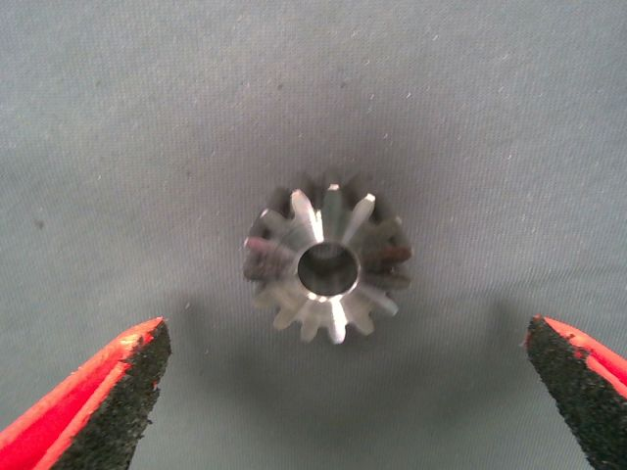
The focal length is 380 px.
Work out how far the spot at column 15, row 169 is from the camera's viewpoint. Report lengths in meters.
0.108 m.

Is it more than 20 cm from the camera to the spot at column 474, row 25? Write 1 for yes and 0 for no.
0

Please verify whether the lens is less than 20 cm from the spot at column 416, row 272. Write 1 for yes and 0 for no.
1

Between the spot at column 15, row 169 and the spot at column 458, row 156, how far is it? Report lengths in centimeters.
12.7 cm.

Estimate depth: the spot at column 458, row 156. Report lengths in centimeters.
10.6 cm.

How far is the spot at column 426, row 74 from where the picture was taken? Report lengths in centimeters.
9.9 cm.

